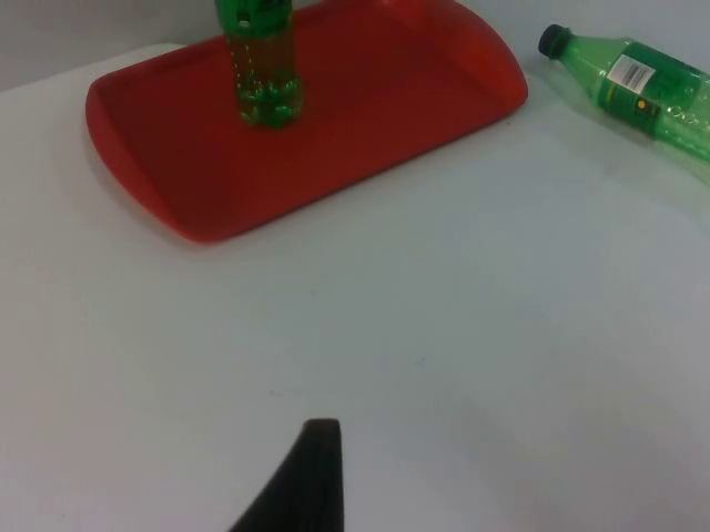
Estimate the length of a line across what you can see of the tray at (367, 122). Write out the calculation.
Actual size ~ 37.8 cm
Edge pixels: (115, 176), (493, 30)
Size in pixels = sqrt((493 - 115)**2 + (176 - 30)**2) = 405 px
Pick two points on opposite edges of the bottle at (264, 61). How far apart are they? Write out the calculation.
Actual size ~ 5.2 cm
Edge pixels: (232, 66), (294, 58)
Size in pixels = sqrt((294 - 232)**2 + (66 - 58)**2) = 63 px
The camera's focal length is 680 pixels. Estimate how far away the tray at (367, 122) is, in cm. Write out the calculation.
Distance = focal length * actual size / size in pixels = 680 * 37.8 / 405 = 63.5 cm
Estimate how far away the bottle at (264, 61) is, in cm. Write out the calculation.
Distance = focal length * actual size / size in pixels = 680 * 5.2 / 63 = 56.1 cm
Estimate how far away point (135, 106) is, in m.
0.636
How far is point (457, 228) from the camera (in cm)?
53.7
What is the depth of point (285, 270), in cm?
51.0
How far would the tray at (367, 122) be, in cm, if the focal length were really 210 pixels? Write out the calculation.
Distance = focal length * actual size / size in pixels = 210 * 37.8 / 405 = 19.6 cm
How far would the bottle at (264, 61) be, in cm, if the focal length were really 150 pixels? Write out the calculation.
Distance = focal length * actual size / size in pixels = 150 * 5.2 / 63 = 12.4 cm
